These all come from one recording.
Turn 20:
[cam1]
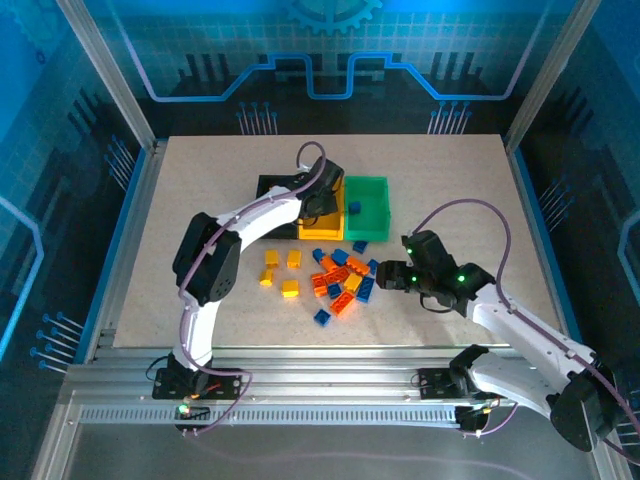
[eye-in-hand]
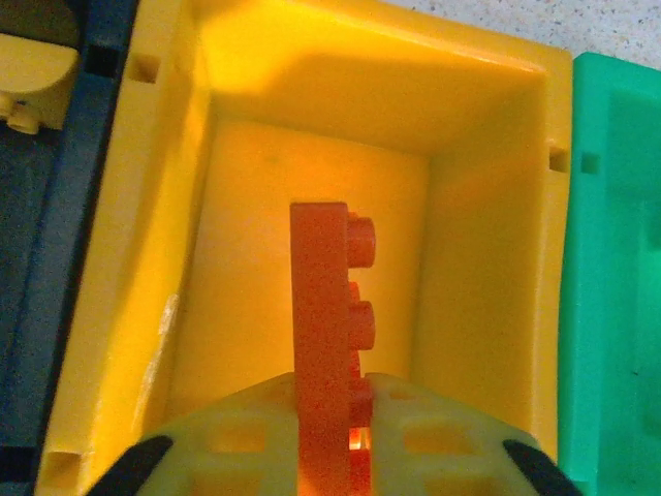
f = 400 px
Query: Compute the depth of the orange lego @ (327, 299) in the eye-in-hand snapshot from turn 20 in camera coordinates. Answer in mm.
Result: roughly 70 millimetres
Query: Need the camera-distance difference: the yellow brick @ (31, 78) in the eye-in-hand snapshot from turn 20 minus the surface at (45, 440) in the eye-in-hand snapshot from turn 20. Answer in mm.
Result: roughly 47 millimetres
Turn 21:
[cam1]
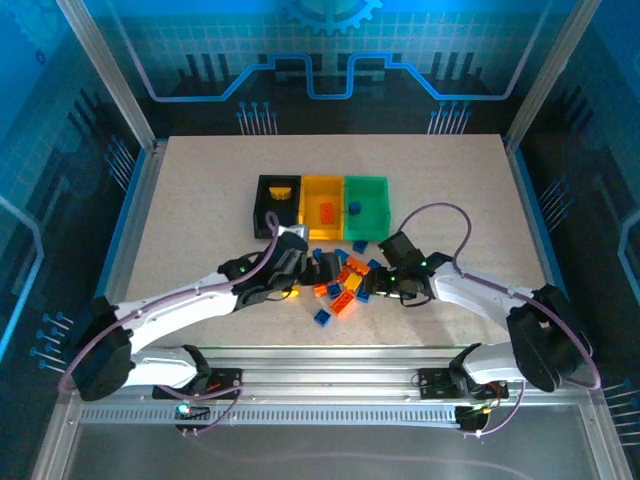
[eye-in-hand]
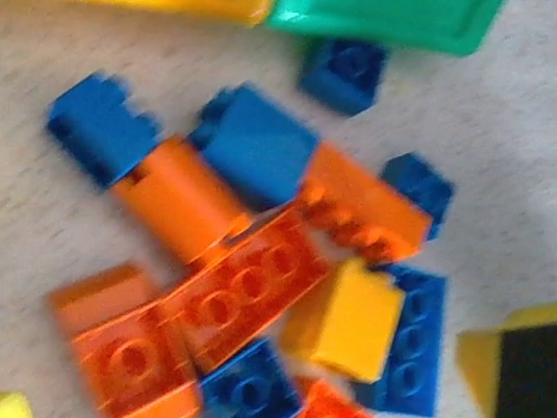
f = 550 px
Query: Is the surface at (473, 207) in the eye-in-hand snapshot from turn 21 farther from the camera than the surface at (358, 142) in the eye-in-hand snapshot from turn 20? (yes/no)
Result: yes
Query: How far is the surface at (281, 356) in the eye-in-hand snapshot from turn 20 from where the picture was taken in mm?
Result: roughly 165 millimetres
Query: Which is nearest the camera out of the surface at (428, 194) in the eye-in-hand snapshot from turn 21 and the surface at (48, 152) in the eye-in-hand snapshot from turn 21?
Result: the surface at (48, 152) in the eye-in-hand snapshot from turn 21
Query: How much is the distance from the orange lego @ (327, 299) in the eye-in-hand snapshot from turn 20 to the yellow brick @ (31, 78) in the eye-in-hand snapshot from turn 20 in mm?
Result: roughly 131 millimetres
